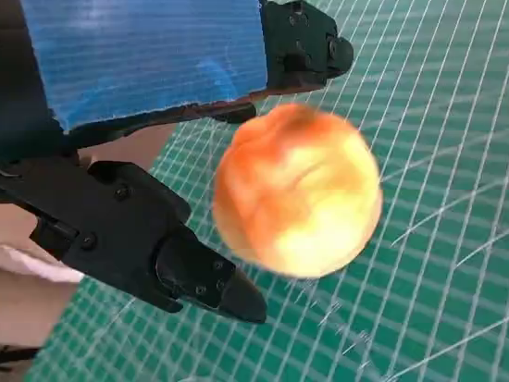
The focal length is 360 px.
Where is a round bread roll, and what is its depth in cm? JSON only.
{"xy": [296, 208], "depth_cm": 13.0}
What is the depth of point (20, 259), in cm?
49.5
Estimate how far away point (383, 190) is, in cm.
16.5
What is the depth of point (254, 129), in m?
0.161
